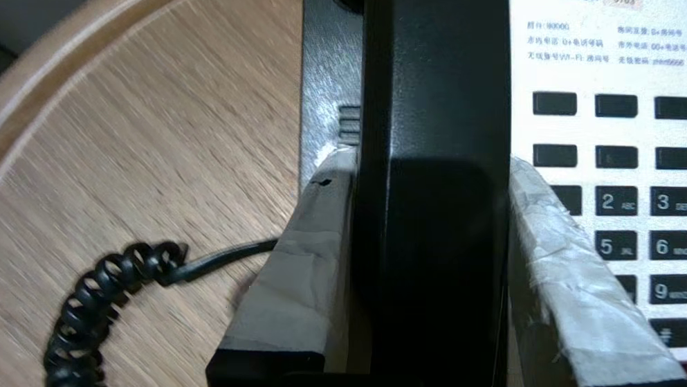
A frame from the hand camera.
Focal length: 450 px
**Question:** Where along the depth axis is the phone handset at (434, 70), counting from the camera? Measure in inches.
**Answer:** 4.4 in

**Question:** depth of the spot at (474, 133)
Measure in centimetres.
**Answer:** 10.8 cm

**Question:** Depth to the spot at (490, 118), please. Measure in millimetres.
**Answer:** 108 mm

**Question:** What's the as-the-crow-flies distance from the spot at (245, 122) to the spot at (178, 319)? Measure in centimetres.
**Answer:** 8.5 cm

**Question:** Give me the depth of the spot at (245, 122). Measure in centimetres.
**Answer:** 19.6 cm

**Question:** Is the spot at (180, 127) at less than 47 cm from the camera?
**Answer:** Yes

